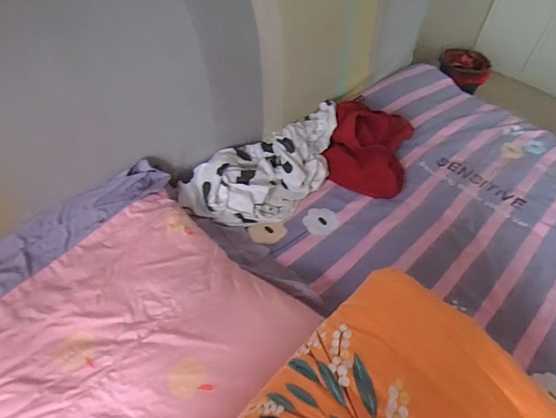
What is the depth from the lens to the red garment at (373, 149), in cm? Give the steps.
Opposite edges: (382, 110), (358, 193)
True size parallel to the image plane ≈ 23.6 cm
Size in the image = √((382 − 358)² + (193 − 110)²) = 86 px
Focal length ≈ 410 px
Depth = focal length × true size ÷ size in the image = 410 × 23.6 ÷ 86 = 112.5 cm
